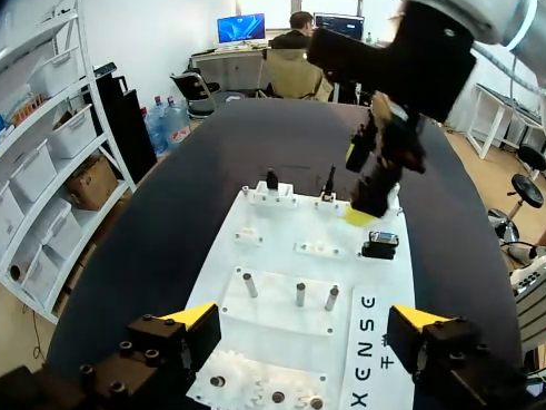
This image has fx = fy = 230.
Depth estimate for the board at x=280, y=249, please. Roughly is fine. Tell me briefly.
The camera is 29 centimeters from the board at x=280, y=249.
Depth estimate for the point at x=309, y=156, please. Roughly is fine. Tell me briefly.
The camera is 45 centimeters from the point at x=309, y=156.
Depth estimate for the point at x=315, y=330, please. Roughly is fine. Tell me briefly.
The camera is 21 centimeters from the point at x=315, y=330.
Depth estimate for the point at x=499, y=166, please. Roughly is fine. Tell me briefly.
The camera is 168 centimeters from the point at x=499, y=166.
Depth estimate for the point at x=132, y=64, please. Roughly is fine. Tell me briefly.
The camera is 153 centimeters from the point at x=132, y=64.
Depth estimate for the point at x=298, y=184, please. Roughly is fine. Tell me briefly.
The camera is 39 centimeters from the point at x=298, y=184.
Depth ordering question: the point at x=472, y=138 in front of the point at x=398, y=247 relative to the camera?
no
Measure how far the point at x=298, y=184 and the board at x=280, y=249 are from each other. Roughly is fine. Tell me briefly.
Close to 14 centimeters.
